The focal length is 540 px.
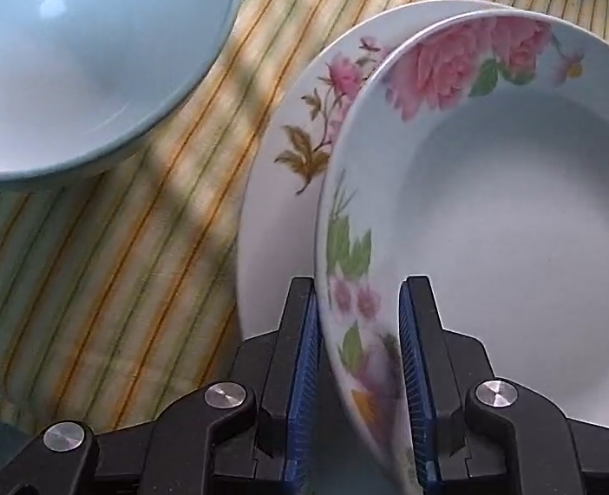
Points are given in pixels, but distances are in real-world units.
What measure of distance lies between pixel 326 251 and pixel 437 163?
59 millimetres

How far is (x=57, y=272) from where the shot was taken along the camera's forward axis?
14.7 centimetres

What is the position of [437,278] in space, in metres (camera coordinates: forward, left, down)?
(0.156, -0.039, 0.010)

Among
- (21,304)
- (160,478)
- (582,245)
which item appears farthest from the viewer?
(582,245)

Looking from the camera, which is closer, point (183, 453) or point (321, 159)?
point (183, 453)

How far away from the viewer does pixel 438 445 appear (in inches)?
2.99

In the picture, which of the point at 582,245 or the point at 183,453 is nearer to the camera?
the point at 183,453

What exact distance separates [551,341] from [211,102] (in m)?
0.139

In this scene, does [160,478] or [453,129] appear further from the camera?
[453,129]

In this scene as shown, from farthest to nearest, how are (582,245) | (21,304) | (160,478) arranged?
(582,245)
(21,304)
(160,478)

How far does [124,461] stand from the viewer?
7.6cm

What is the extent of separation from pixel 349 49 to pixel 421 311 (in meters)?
0.089

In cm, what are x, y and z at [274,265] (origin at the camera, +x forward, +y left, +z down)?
(13.7, 0.8, 0.5)

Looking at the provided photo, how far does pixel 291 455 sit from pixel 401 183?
92mm

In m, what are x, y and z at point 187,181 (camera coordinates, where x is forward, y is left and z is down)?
(0.163, 0.037, -0.020)

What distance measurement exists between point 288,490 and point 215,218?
0.343ft

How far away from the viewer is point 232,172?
0.168 m

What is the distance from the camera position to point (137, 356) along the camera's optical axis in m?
0.151

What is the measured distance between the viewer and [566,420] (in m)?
0.073

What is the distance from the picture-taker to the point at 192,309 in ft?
0.518

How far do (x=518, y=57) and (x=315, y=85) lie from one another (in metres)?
0.073

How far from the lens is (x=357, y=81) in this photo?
156 mm

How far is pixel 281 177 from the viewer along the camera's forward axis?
5.60 inches
